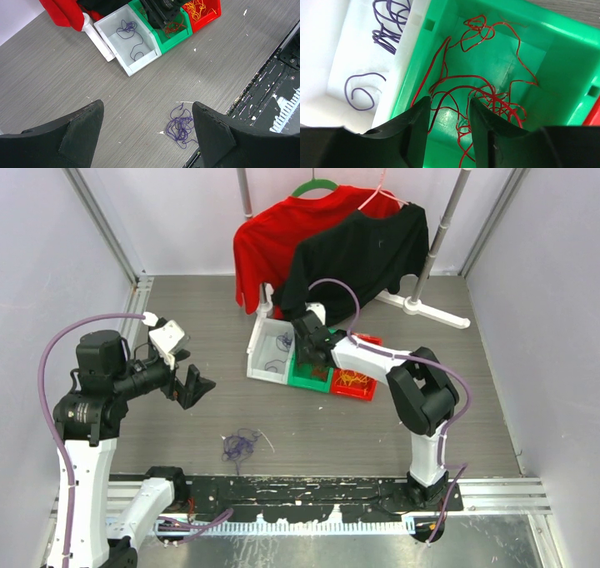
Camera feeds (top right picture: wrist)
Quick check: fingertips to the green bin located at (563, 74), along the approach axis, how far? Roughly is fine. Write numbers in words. one centimetre
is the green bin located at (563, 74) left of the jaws no
